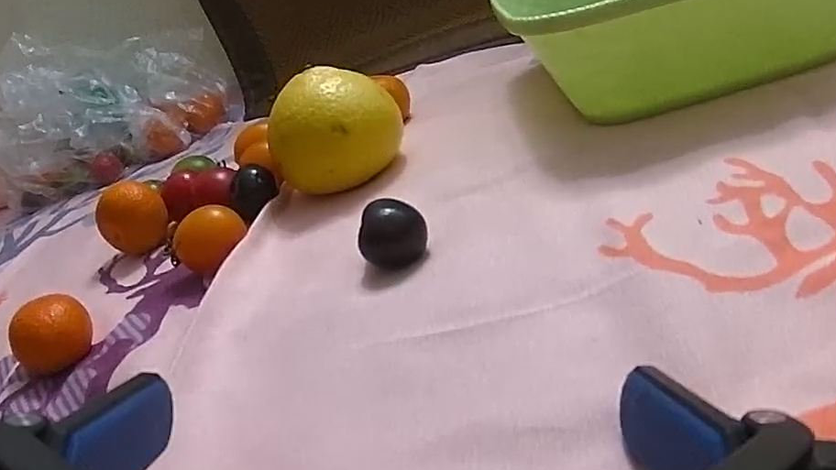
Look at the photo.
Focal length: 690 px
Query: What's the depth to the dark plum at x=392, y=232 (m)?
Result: The dark plum at x=392, y=232 sits about 0.228 metres away.
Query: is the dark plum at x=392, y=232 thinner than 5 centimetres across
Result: Yes
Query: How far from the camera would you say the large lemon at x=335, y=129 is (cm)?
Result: Somewhere near 29.6 centimetres.
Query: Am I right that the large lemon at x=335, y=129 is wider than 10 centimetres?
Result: No
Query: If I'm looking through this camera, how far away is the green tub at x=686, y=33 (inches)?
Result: The camera is 9.3 inches from the green tub at x=686, y=33.
